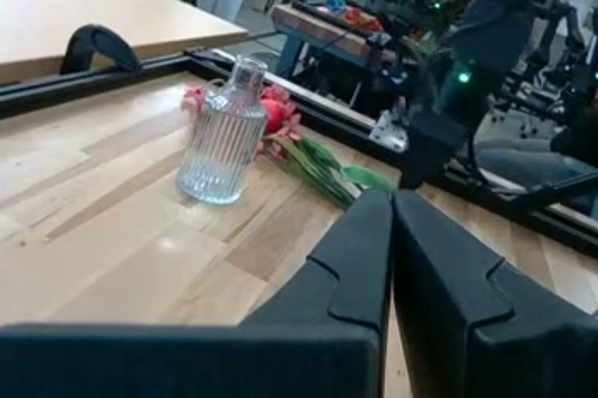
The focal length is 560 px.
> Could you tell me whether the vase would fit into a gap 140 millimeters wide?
Yes
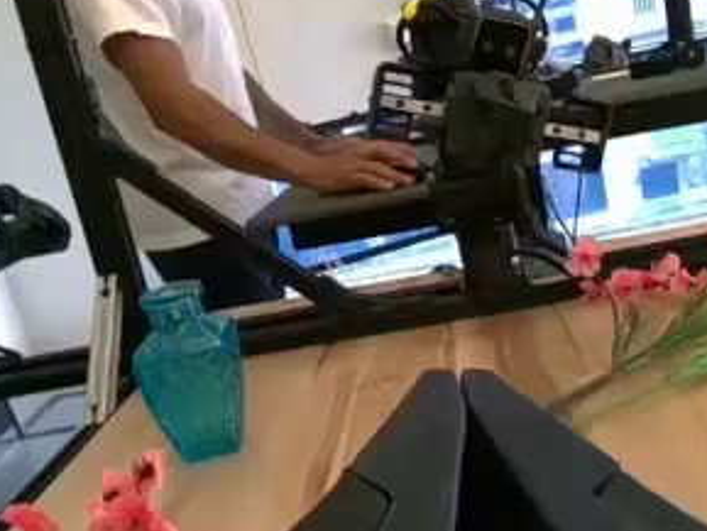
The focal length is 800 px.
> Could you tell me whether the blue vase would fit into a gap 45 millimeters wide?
No
